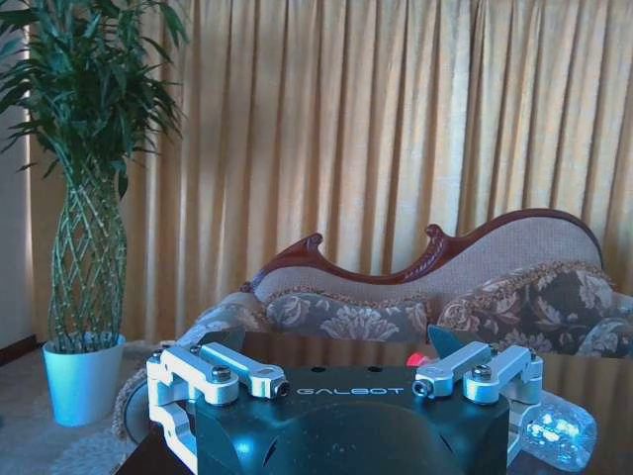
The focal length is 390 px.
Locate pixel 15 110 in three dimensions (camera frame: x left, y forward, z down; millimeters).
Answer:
(1732, 2205, -755)

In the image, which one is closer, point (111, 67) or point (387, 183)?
point (111, 67)

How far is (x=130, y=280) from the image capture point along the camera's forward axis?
2.43 meters

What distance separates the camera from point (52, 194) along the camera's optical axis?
2388 mm

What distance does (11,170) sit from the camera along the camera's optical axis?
2.25m

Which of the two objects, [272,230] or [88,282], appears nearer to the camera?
[88,282]

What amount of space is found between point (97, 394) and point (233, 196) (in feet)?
4.16

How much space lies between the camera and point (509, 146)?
2354mm

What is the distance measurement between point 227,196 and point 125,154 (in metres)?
0.74

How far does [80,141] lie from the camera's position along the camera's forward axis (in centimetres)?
164.2

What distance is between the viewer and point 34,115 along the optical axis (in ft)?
6.19

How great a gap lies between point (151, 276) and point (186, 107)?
1.06 metres

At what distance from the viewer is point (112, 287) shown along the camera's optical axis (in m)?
1.82

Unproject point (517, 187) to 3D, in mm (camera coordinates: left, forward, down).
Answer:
(-1212, 2361, -335)

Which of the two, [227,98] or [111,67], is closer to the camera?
[111,67]

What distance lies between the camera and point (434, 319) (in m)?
1.67

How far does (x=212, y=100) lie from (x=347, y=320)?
157.9 cm

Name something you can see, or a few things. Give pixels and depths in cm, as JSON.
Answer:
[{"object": "bottle", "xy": [554, 430], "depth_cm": 37.6}]
